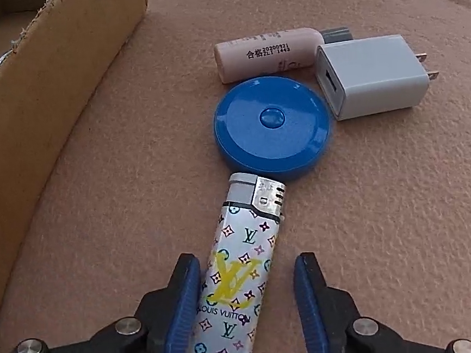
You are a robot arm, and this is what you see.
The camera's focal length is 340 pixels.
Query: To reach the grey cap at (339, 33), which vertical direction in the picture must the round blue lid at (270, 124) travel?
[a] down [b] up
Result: b
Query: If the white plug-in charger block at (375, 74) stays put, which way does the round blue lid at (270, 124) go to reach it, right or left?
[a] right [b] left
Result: a
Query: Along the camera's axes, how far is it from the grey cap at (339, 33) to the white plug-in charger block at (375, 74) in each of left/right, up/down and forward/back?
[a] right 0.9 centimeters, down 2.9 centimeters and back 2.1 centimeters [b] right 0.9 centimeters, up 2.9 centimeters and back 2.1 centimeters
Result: a
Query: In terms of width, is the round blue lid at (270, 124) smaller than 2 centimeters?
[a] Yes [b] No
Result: b
